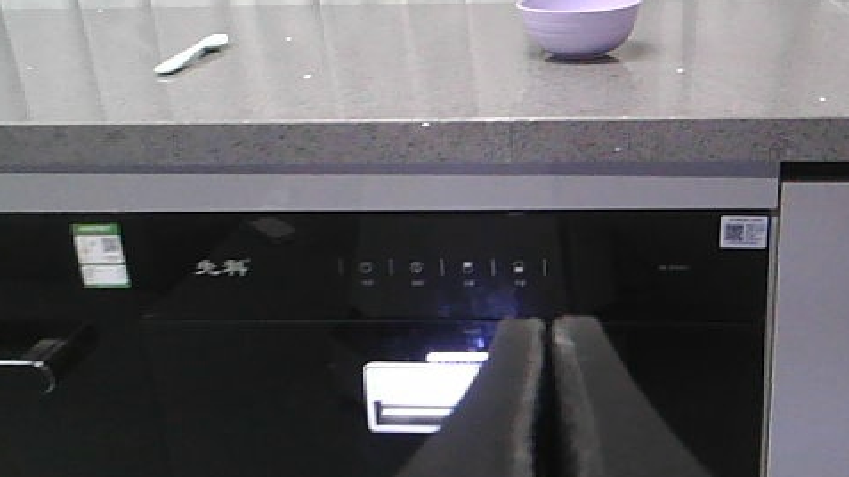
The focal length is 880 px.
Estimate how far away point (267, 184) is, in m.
0.78
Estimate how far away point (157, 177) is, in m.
0.79
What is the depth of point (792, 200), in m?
0.74
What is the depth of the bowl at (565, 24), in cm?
93.6
